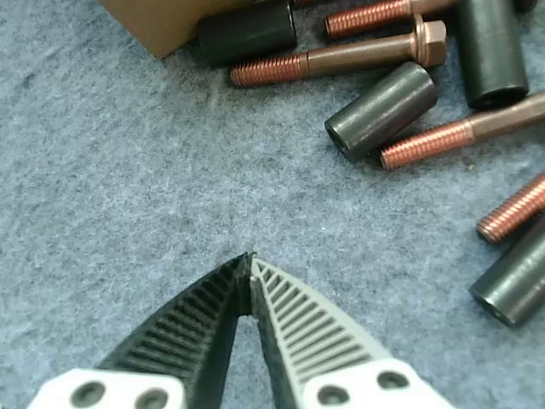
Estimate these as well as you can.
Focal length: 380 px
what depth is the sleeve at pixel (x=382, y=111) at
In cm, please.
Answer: 12.3 cm
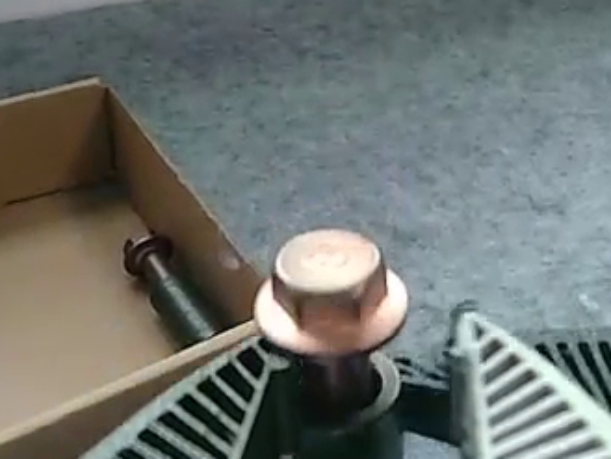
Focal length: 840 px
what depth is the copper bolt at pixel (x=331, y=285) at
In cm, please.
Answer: 11.0 cm
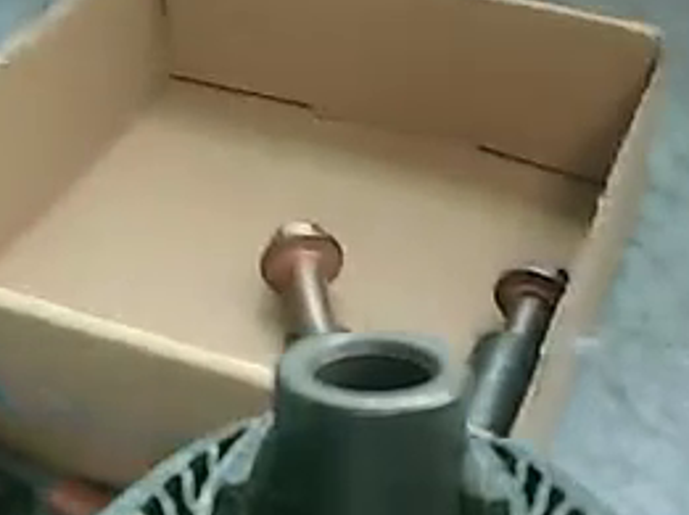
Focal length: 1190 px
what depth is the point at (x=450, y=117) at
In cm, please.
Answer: 34.5 cm
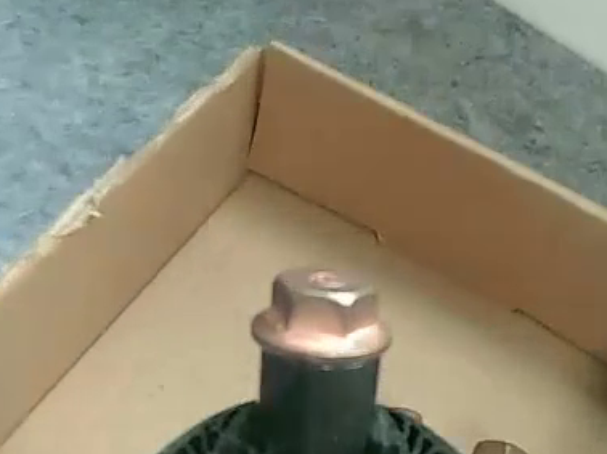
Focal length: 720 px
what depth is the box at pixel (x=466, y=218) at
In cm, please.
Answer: 21.0 cm
